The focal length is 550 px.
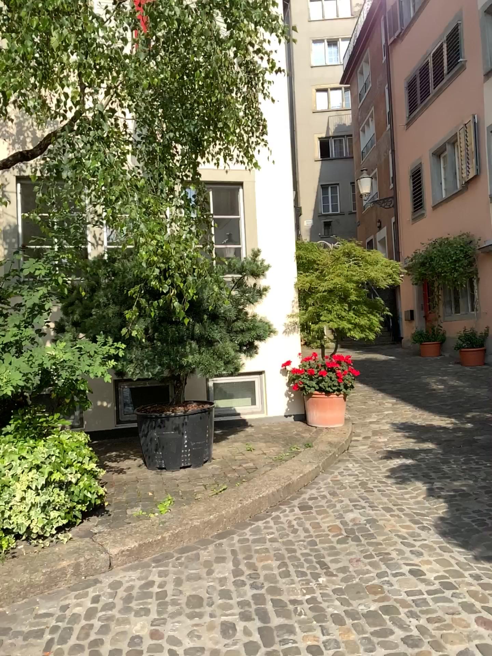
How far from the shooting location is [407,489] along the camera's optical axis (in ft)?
14.1

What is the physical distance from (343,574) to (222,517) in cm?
107

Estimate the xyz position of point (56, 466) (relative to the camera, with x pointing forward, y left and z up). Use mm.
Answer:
(3467, 1208, -889)

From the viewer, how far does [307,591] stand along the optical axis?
278cm

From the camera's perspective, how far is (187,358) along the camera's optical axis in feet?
14.9

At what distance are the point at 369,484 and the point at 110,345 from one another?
7.72ft

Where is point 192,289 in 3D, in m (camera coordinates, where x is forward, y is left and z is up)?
(3.83, 0.38, 0.26)

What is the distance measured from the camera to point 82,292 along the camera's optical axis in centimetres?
443

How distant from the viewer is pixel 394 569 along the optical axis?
2.97 meters

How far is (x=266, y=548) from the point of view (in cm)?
334

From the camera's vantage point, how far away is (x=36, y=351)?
3686 mm

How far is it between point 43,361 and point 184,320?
1.24 metres

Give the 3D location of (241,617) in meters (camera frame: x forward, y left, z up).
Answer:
(2.58, 0.03, -1.37)

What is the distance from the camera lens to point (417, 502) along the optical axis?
159 inches

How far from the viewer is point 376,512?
12.6 feet
